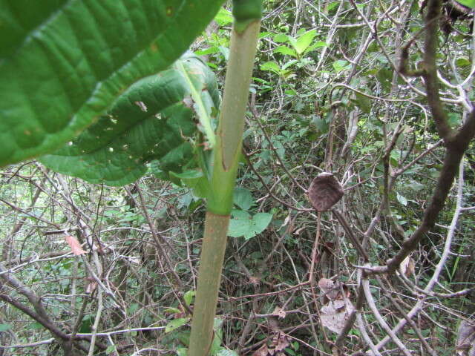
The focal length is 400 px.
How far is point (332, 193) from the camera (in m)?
0.544
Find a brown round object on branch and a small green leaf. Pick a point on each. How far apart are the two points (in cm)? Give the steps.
Brown round object on branch: pixel (324, 191), depth ≈ 54.8 cm
Small green leaf: pixel (248, 224), depth ≈ 88.0 cm
Gap across the image ≈ 12.8 cm
Depth gap = 88.0 − 54.8 = 33.2 cm
Total distance = √(gap across the image² + depth gap²) = √(12.8² + 33.2²) = 35.6 cm
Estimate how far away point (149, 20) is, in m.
0.240
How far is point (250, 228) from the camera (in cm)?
85.7
